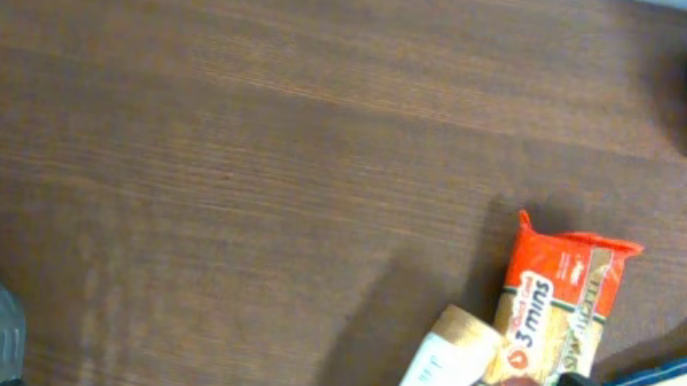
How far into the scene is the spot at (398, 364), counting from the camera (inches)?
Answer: 16.6 in from the camera.
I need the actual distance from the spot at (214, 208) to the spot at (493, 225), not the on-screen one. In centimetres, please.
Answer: Just about 23.5 cm.
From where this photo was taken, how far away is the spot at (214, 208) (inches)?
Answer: Approximately 16.5 in.
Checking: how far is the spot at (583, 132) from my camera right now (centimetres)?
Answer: Approximately 48.7 cm.
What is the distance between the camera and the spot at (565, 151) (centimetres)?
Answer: It's about 48.1 cm away.
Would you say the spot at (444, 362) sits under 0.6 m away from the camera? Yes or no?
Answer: Yes.
